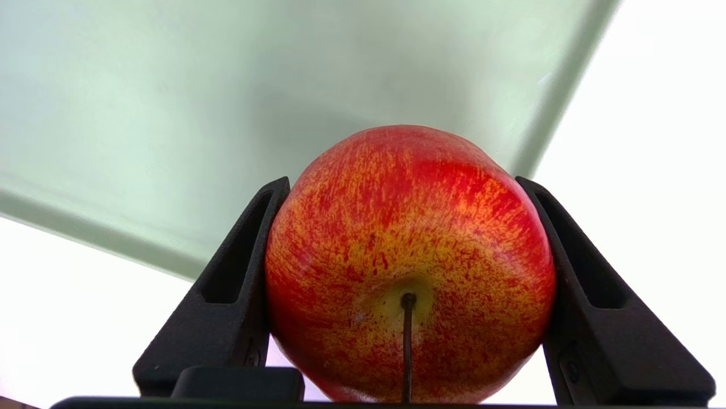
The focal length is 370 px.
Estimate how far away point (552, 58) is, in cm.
16.3
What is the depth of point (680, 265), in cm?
18.7
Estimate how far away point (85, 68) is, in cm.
17.8
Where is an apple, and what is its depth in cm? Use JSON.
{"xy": [406, 217], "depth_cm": 7.3}
